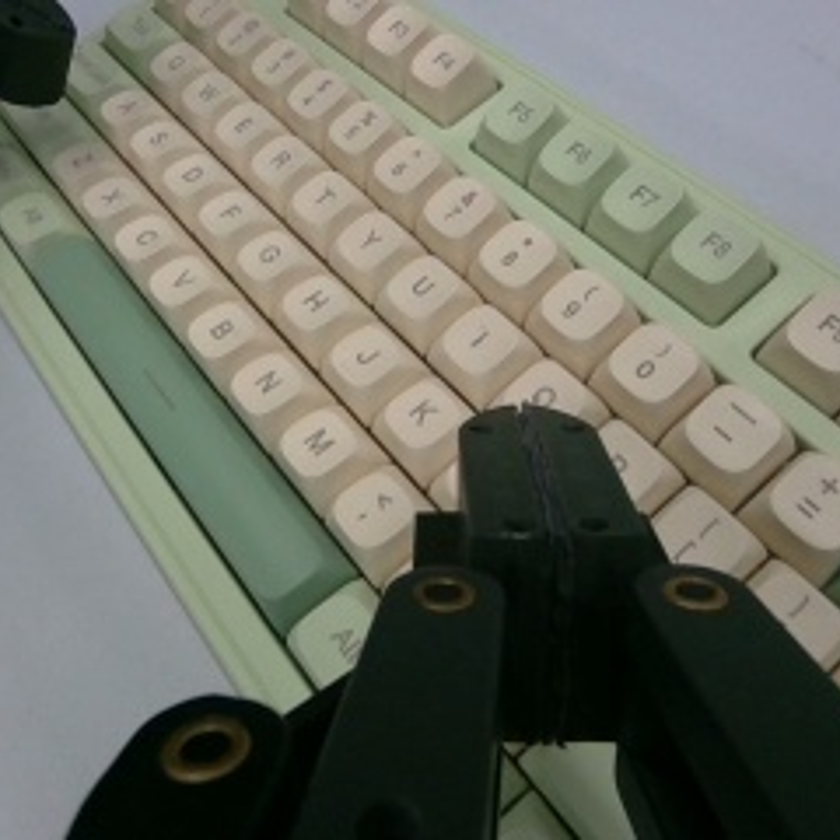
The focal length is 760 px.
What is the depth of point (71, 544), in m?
0.177
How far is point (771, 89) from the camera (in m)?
0.222
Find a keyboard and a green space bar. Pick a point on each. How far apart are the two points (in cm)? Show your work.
Keyboard: pixel (323, 239), depth: about 17.7 cm
Green space bar: pixel (267, 533), depth: about 14.3 cm
Difference across the image: about 6.4 cm
Depth difference = 17.7 - 14.3 = 3.4 cm
Distance = sqrt(difference across the image^2 + depth difference^2) = sqrt(6.4^2 + 3.4^2) = 7.2 cm
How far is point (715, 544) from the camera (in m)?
0.127
